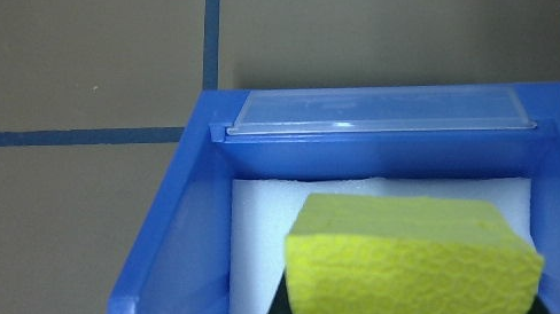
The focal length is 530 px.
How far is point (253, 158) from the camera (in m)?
0.286
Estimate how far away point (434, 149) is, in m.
0.276
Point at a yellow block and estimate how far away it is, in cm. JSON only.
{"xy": [405, 285], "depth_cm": 11.9}
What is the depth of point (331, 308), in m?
0.120
